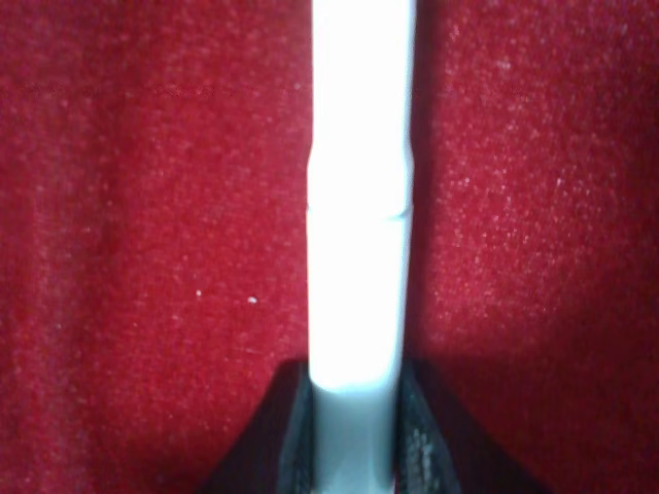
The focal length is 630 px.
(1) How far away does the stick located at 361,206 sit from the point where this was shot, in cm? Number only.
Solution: 9.5
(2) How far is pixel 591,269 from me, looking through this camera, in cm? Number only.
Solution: 11.5
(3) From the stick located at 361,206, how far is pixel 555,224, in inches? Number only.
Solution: 1.5
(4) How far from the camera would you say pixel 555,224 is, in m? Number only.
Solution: 0.111
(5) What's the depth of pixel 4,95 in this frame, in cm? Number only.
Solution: 9.9
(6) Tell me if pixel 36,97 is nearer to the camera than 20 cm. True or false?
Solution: true
